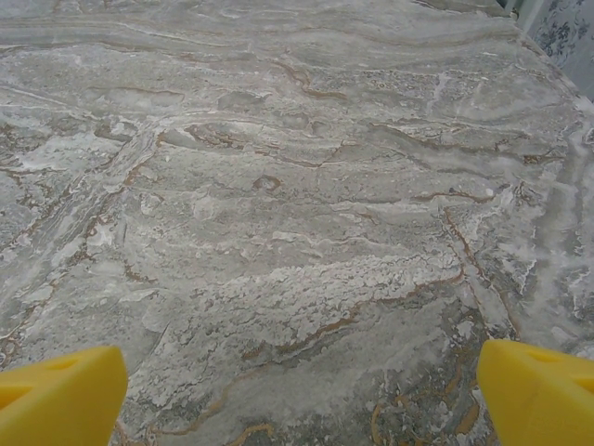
- pixel <115, 222> depth: 18.2 cm
- nearest to cam (pixel <314, 163>|pixel <255, 73>): Pixel <314, 163>
- distant one of pixel <313, 95>, pixel <75, 410>: Pixel <313, 95>
